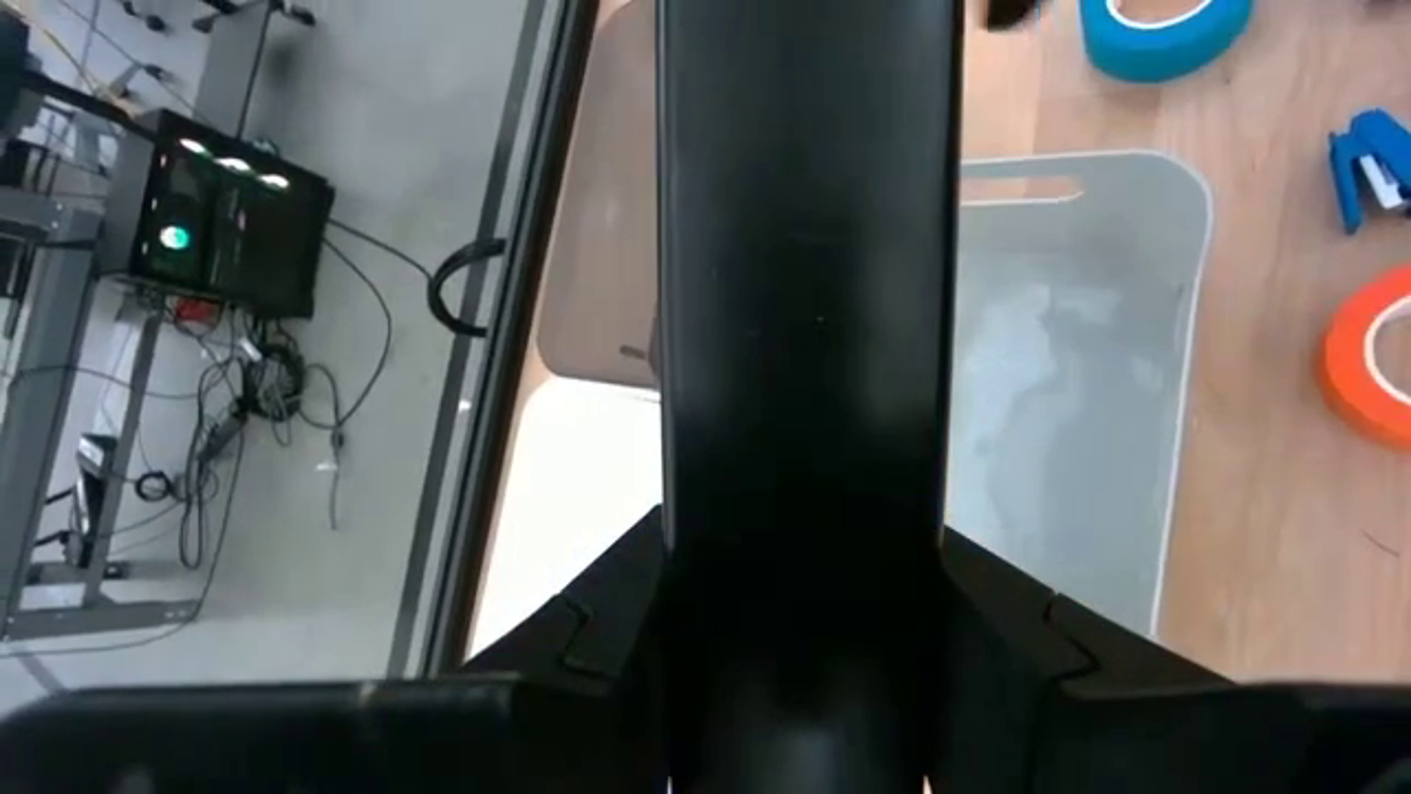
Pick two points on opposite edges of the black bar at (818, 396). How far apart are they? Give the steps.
Real span ≈ 3.0 cm
Opposite edges: (663, 396), (947, 397)
Apparent span = √((947 - 663)² + (397 - 396)²) = 284 px
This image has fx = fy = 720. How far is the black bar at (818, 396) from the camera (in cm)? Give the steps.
Depth = focal length · real span / apparent span = 720 · 3.0 / 284 = 7.6 cm
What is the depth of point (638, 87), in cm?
40.1
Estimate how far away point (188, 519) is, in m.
2.070
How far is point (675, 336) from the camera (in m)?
0.076
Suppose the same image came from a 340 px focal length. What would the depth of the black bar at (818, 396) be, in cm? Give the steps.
Depth = focal length · real span / apparent span = 340 · 3.0 / 284 = 3.6 cm
